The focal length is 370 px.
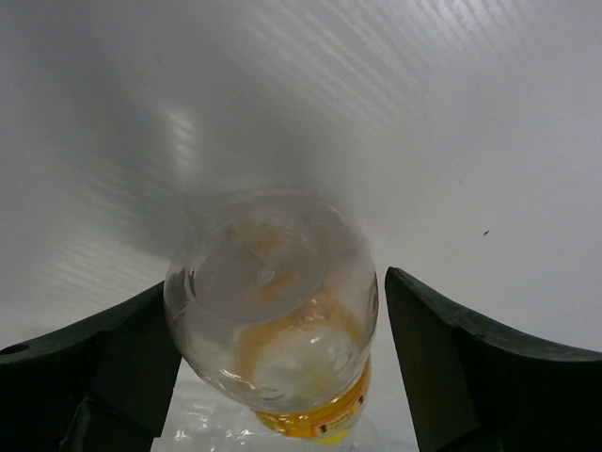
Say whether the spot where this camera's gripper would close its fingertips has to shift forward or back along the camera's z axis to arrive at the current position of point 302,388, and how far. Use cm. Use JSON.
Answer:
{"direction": "back", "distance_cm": 2.8}

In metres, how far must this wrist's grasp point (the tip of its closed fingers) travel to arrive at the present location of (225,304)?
0.041

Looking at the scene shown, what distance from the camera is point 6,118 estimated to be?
0.348ft

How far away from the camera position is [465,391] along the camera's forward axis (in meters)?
0.076

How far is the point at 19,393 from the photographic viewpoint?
0.187ft

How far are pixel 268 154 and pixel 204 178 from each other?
0.93 inches

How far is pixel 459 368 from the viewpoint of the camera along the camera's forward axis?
0.258 ft

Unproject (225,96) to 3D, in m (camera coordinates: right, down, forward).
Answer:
(-0.024, -0.040, 0.113)

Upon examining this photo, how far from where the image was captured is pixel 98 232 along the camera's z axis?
13.6 centimetres

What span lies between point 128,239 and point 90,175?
0.029 metres

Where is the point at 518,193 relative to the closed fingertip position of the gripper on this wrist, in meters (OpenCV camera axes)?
(0.098, -0.034, 0.009)

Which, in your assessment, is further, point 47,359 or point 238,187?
point 238,187

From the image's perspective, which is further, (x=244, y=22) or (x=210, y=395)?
(x=210, y=395)

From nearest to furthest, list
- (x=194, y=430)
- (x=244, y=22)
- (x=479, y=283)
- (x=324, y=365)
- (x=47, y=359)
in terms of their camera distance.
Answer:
(x=47, y=359), (x=244, y=22), (x=324, y=365), (x=479, y=283), (x=194, y=430)

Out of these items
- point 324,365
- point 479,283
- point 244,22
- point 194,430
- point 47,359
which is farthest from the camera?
point 194,430

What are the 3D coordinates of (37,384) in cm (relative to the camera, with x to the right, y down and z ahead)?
(-4.4, 2.6, 6.1)

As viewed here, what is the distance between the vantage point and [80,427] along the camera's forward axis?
0.072 meters

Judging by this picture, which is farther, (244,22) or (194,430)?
(194,430)

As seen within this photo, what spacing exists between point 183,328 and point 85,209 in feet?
0.183

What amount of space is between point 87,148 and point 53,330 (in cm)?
9.5

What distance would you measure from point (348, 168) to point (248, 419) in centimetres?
16.5

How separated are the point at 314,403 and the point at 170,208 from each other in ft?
0.278

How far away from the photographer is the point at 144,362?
0.100 m

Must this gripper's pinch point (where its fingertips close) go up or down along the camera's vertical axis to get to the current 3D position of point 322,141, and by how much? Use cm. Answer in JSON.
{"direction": "up", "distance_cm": 4.9}

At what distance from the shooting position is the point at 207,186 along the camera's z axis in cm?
13.1

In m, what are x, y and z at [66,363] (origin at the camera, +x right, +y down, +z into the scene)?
(-0.044, 0.025, 0.068)

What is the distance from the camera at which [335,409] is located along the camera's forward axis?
0.132 meters
